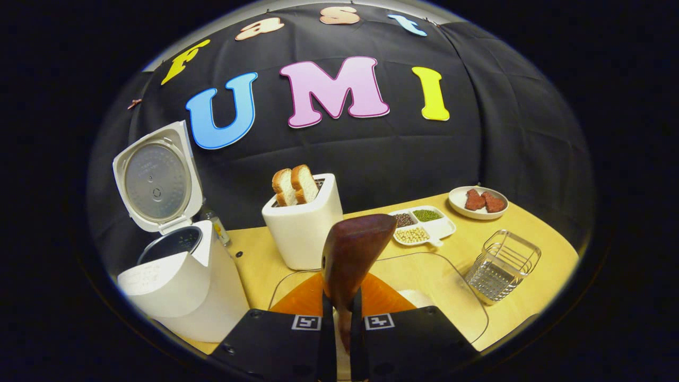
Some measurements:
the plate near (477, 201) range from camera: 40.3 cm.
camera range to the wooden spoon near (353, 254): 6.8 cm.
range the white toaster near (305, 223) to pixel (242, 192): 42.6 cm.
